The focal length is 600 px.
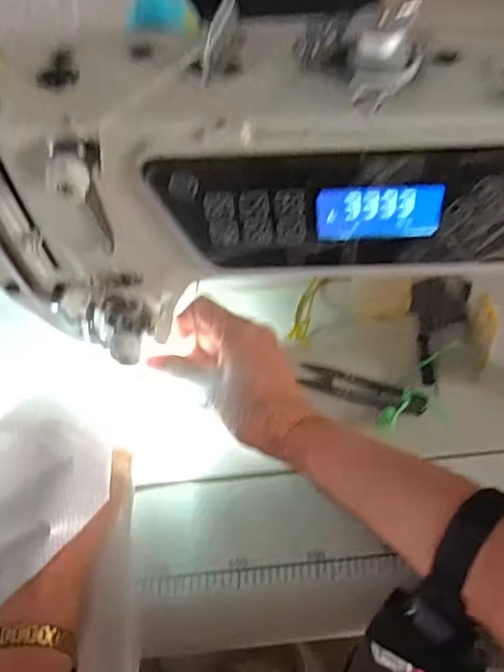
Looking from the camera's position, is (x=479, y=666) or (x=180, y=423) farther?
(x=180, y=423)

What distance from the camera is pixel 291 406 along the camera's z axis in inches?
14.53

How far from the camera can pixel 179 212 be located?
297 mm

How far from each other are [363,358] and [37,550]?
0.840ft

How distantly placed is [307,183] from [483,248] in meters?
0.093

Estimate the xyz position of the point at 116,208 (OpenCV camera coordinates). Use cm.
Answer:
(-5.7, -5.2, 30.2)

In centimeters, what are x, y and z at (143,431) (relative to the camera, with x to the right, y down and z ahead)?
(-7.2, 7.0, 42.0)

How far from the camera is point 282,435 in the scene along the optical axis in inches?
14.41

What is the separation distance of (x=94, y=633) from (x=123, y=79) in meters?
0.289

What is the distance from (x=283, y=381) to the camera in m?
0.381

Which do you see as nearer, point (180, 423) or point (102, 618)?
point (102, 618)

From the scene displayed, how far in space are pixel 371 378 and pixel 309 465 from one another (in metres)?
0.108

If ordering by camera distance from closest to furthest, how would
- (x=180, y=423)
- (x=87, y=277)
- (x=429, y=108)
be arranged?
(x=429, y=108) < (x=87, y=277) < (x=180, y=423)

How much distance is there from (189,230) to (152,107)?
0.166ft

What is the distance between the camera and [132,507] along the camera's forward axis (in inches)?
15.41

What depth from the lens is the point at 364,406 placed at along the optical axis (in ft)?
1.383

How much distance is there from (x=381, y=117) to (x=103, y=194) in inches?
4.90

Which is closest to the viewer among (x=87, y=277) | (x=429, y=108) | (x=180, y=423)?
(x=429, y=108)

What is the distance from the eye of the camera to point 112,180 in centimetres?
29.1

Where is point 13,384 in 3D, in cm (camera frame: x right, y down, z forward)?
(-13.8, 3.4, 38.1)

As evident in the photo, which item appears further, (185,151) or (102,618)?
(102,618)

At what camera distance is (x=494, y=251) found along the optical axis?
0.302m

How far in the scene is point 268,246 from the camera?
0.308 meters
